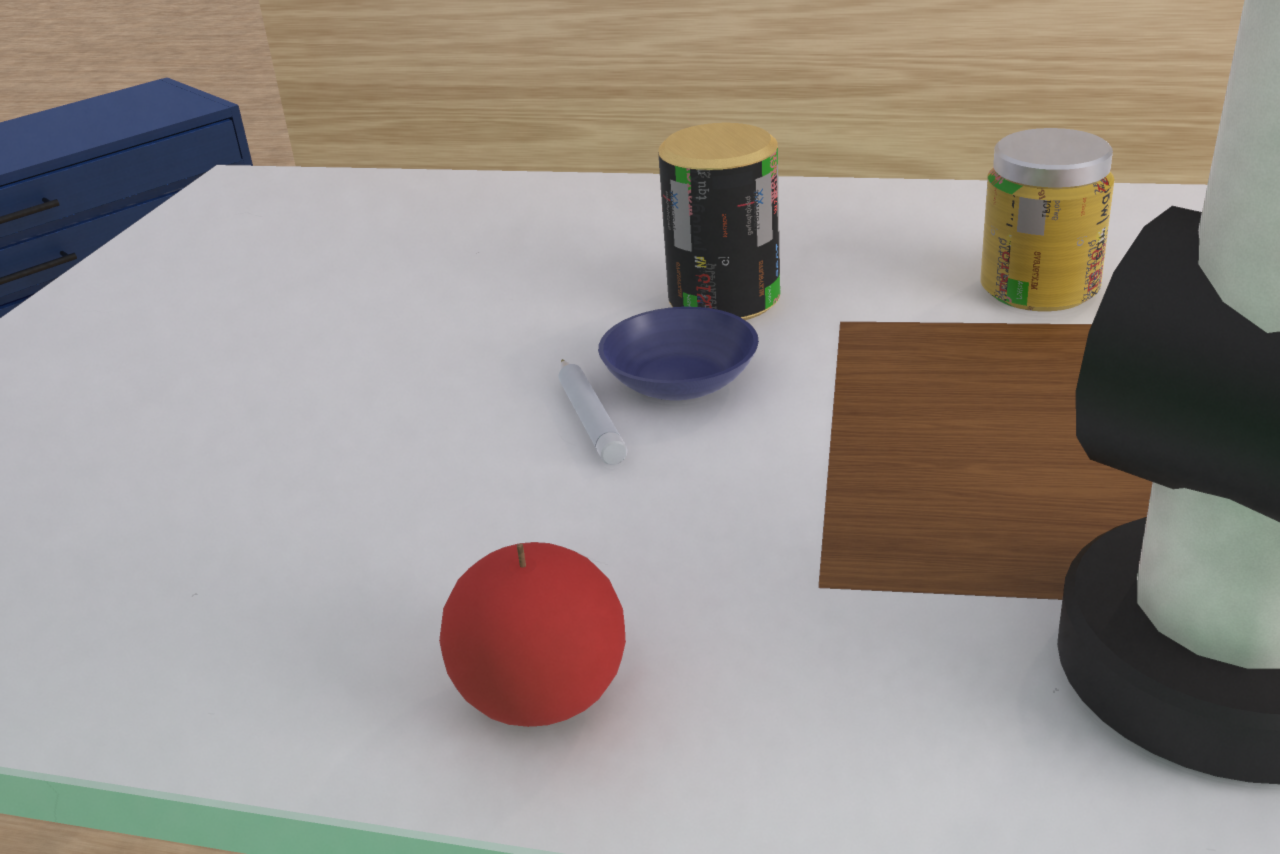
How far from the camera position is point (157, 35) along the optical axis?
4644 mm

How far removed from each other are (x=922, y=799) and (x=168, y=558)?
1.283 ft

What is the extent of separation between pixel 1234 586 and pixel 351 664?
14.33 inches

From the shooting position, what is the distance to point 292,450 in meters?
0.736

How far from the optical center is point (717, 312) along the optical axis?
0.787m

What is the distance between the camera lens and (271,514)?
0.683m

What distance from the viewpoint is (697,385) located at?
0.722 m

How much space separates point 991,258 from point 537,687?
1.505 feet

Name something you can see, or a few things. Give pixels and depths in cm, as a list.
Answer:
- bowl (678, 351): 79.1 cm
- marker (592, 414): 71.7 cm

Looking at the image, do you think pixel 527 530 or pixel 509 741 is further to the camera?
pixel 527 530

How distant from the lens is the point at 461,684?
0.511 meters

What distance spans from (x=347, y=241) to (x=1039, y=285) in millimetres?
512

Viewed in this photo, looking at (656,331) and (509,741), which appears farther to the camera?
(656,331)

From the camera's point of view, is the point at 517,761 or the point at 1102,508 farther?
the point at 1102,508

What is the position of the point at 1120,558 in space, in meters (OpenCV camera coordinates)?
(0.202, 0.055, 0.545)

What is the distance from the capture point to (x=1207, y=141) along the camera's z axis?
1.092m

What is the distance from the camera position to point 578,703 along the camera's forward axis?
511 mm

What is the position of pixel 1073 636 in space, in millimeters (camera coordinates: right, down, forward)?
(174, 84, 518)
